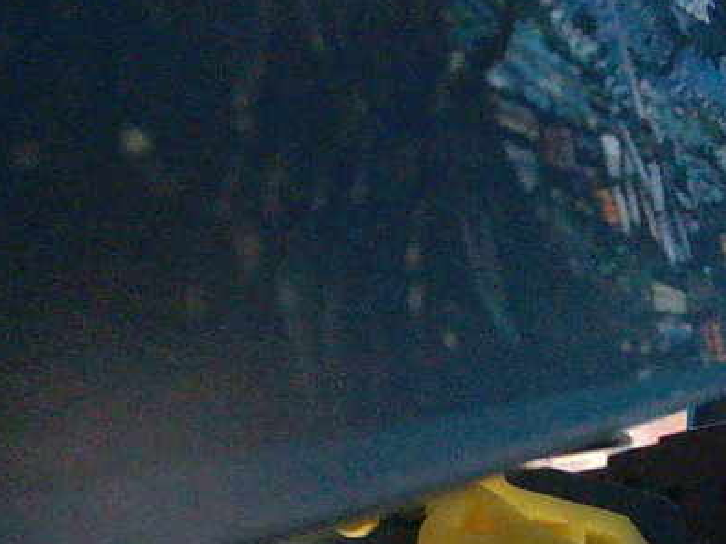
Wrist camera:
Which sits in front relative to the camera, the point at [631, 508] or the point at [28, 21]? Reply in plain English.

It looks like the point at [28, 21] is nearer.

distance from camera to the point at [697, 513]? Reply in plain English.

I'd say 0.164 meters.

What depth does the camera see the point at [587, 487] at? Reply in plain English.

About 0.148 meters.

